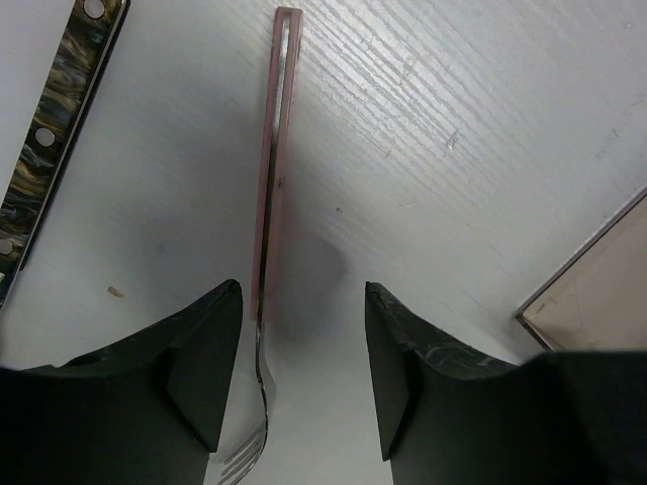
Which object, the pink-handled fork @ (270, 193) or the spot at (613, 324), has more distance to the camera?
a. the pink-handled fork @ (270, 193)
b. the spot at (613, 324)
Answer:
b.
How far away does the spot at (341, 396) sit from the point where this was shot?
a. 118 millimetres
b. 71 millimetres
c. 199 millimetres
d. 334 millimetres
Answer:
c.
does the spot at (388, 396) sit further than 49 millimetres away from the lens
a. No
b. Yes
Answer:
b.
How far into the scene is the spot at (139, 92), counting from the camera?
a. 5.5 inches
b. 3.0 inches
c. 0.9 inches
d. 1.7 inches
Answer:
a.
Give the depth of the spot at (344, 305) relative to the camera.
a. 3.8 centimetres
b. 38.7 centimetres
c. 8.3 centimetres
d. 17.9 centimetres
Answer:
d.
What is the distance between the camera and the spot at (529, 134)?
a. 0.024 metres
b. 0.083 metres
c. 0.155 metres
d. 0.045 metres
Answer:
c.
